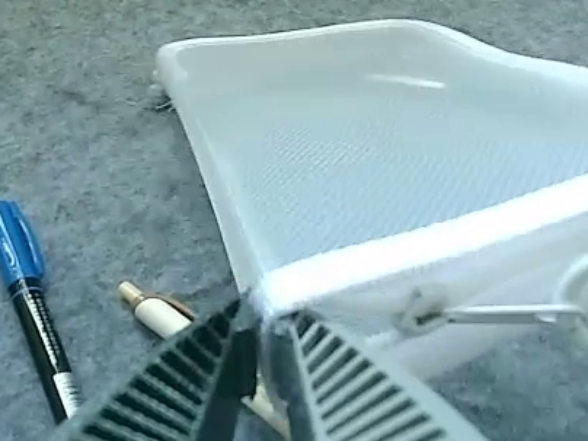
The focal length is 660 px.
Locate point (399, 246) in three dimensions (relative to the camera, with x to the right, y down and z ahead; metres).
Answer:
(0.024, 0.006, 0.151)

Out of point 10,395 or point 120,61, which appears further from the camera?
point 120,61

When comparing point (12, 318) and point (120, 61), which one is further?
point (120, 61)

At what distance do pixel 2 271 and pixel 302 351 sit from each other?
251 mm

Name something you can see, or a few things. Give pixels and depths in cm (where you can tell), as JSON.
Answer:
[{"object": "pouch", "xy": [432, 153]}, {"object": "marker", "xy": [18, 246], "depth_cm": 32.9}]

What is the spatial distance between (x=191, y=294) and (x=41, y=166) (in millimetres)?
123

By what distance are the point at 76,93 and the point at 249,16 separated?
5.00 inches

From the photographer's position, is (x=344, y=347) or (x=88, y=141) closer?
(x=344, y=347)

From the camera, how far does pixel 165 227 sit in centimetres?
34.8

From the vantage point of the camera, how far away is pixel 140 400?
0.104 metres

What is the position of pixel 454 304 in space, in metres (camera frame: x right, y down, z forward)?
(0.036, 0.019, 0.149)

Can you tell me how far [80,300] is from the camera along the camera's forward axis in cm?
32.4

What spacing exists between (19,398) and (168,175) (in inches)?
5.44

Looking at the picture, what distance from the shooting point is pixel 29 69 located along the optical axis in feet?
1.355

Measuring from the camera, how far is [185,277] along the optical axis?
0.330 m

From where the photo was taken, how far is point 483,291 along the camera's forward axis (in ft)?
0.494

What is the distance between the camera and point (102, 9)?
44.5 cm

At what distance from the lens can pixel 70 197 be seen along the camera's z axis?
1.180 ft
